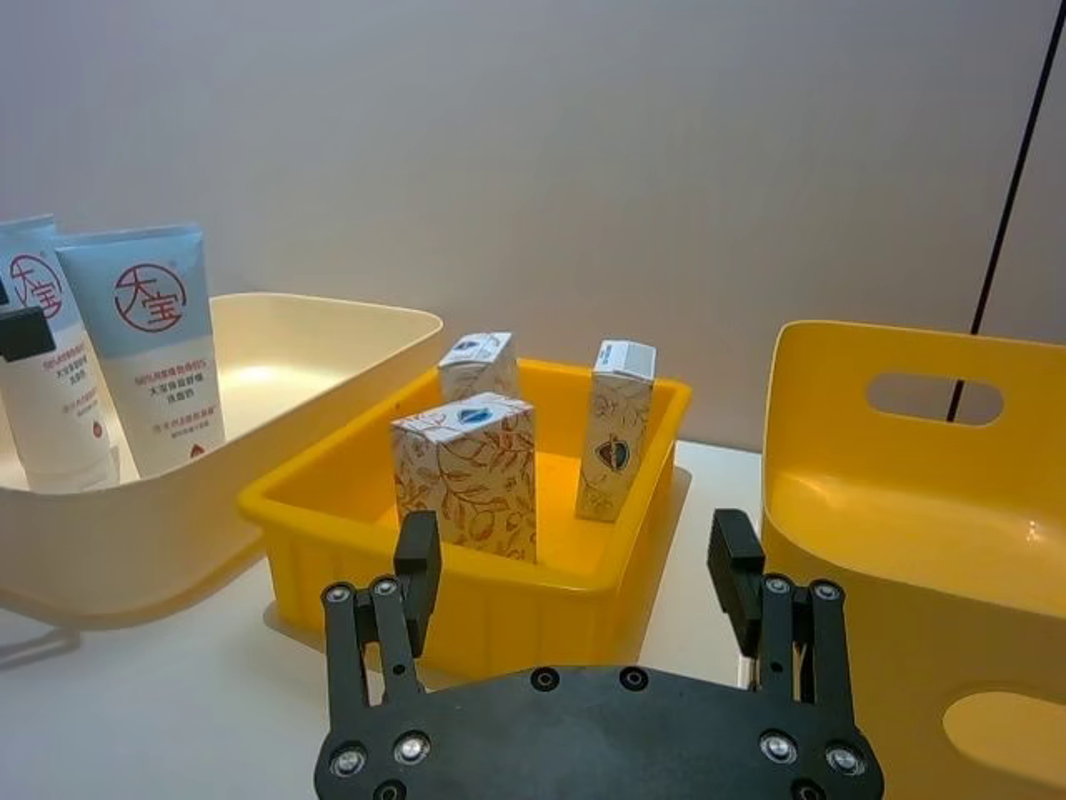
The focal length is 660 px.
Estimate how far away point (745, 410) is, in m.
0.512
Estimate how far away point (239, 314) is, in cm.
62.6
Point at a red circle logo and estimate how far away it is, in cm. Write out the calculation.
Location: (150, 292)
Opposite edges: (149, 264), (149, 332)
Span in the image = 332 - 264 = 68 px
Real span: about 3.8 cm
Depth = focal length * real span / span in the image = 660 * 3.8 / 68 = 36.9 cm
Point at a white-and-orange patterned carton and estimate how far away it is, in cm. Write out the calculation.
Location: (463, 454)
Opposite edges: (396, 479), (534, 476)
Span in the image = sqrt((534 - 396)^2 + (479 - 476)^2) = 138 px
Real span: about 6.8 cm
Depth = focal length * real span / span in the image = 660 * 6.8 / 138 = 32.5 cm
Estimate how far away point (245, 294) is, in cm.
65.1
